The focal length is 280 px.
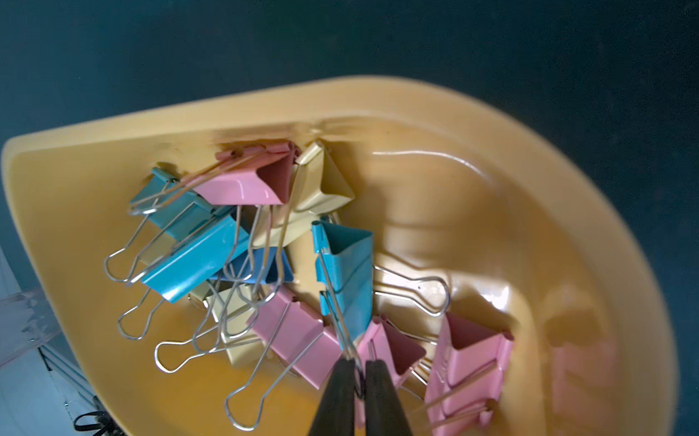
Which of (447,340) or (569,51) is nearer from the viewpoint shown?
(569,51)

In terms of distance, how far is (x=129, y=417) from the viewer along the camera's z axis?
16.1 centimetres

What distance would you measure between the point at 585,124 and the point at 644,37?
0.074 feet

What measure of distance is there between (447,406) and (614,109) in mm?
112

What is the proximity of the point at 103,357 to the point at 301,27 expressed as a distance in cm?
20.1

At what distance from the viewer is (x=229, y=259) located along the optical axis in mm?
140

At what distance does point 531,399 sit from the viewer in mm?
108

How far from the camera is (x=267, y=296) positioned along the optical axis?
157 mm

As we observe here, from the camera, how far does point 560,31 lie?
8.2 centimetres

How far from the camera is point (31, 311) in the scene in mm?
337

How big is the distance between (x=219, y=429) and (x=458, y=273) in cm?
15.4

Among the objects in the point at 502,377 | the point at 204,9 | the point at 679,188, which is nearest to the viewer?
the point at 679,188

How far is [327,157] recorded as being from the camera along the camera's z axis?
115 millimetres

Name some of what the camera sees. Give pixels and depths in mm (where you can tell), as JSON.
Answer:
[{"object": "teal clip", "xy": [348, 268], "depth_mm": 109}, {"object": "yellow-orange storage box", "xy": [76, 155]}]

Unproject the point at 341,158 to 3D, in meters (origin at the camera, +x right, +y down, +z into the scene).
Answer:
(-0.003, -0.024, 0.120)

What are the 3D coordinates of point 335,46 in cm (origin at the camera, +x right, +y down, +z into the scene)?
(-0.5, -6.5, 11.4)

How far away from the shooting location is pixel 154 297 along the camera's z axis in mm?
187
